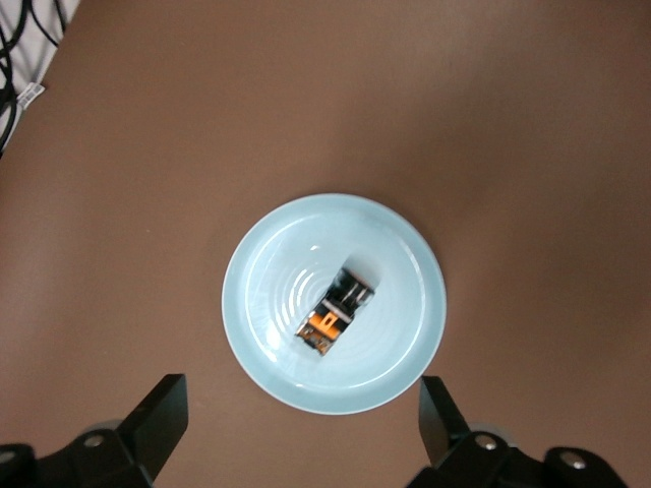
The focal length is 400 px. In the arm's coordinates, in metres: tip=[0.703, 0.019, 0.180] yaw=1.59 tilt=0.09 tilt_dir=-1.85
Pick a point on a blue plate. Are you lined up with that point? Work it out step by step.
Blue plate: pixel (286, 263)
Going straight down, the gripper lands at: (332, 317)
Gap right in the picture: about -0.041 m
Gap up in the picture: about 0.039 m
Picture right, in the arm's axes = (cos(yaw), sin(yaw)) = (cos(1.59), sin(1.59)) = (-0.019, 1.000)
Picture up, in the arm's axes = (-sin(yaw), cos(yaw)) = (-1.000, -0.019)
Move = gap right * picture right + gap up * picture up = -0.041 * (-0.019, 1.000) + 0.039 * (-1.000, -0.019) = (-0.038, -0.042) m
New position = tip + move = (0.703, 0.019) + (-0.038, -0.042) = (0.665, -0.023) m
Distance to move = sqrt((-0.038)^2 + (-0.042)^2) = 0.057 m
Lined up (within 0.02 m)? 0.057 >= 0.02, so no
